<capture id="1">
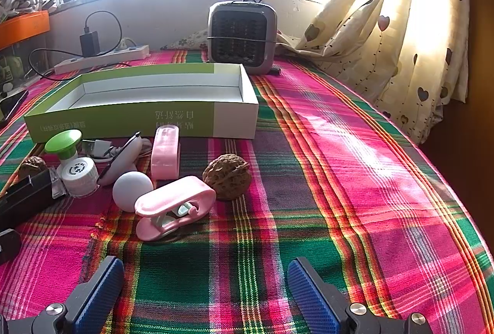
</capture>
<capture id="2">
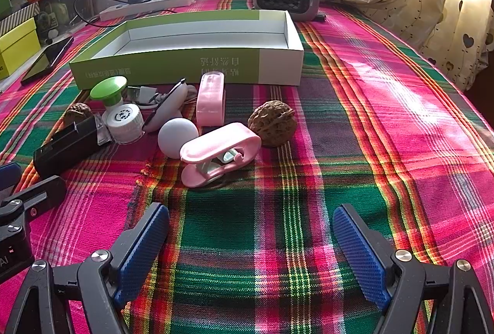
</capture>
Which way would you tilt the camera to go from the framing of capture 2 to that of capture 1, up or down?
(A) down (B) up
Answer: B
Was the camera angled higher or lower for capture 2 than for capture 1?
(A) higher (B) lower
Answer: B
